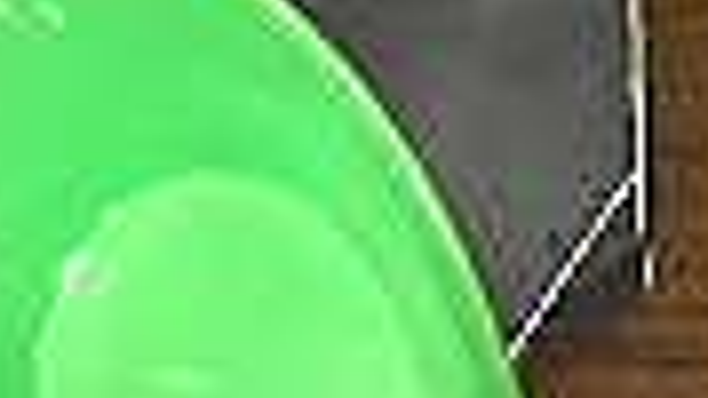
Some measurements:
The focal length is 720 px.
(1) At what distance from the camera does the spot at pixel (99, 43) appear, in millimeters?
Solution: 159
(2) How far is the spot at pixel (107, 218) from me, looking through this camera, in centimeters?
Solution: 18.4
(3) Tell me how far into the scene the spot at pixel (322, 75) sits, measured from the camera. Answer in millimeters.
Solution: 120
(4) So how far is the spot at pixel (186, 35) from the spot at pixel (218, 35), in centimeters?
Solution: 1.0
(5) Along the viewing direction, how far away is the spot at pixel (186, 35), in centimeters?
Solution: 14.7
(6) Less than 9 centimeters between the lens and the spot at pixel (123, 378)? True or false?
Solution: False
